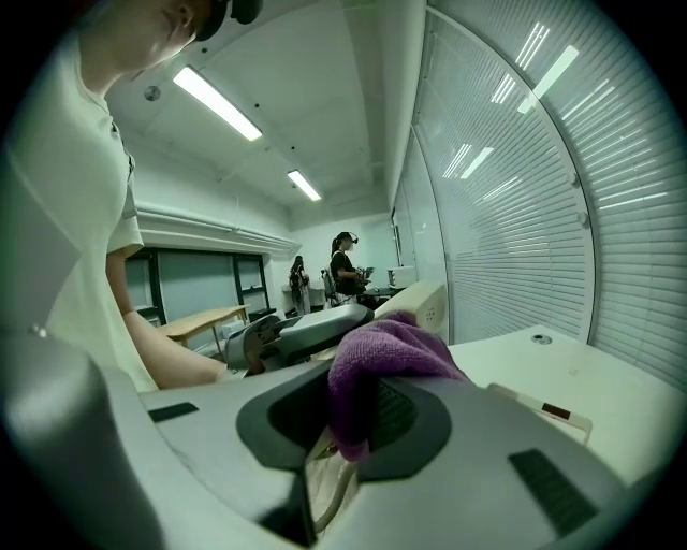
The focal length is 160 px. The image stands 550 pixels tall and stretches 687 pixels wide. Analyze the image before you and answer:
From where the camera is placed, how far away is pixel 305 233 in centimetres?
472.6

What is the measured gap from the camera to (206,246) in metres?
2.162

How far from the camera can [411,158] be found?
4.992ft

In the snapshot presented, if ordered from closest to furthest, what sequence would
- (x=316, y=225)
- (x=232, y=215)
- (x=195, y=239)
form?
(x=195, y=239) < (x=232, y=215) < (x=316, y=225)

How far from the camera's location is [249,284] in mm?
3602

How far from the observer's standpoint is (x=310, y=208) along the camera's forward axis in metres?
4.636

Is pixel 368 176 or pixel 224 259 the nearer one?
pixel 224 259

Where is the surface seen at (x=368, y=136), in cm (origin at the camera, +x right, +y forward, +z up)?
(42.2, 238.3, 258.3)

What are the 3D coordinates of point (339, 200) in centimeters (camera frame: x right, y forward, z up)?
(-16.7, 444.1, 228.5)

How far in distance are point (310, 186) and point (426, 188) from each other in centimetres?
240.3

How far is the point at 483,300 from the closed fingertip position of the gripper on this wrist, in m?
1.016

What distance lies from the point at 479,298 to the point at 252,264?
4.314 meters

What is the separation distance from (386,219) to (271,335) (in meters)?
4.572

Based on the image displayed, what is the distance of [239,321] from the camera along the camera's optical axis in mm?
2839

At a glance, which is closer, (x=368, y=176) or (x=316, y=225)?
(x=368, y=176)

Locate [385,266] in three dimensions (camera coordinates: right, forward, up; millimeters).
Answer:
(1092, 4298, 321)

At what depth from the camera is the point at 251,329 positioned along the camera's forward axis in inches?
5.59

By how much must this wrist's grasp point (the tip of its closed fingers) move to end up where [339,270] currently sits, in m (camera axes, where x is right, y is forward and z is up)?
(-0.064, 1.872, 0.159)

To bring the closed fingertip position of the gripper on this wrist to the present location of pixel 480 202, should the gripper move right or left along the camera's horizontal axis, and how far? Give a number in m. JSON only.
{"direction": "right", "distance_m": 0.702}

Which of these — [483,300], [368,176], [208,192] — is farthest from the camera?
[368,176]

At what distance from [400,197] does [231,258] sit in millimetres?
3663

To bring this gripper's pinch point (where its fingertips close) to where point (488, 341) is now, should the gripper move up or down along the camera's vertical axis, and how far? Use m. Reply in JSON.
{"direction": "down", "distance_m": 0.137}

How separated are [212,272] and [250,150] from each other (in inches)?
93.87

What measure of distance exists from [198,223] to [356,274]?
7.755 ft

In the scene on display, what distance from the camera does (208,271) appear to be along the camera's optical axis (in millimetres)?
2589

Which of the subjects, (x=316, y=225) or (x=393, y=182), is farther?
(x=316, y=225)

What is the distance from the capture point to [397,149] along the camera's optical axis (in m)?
1.864
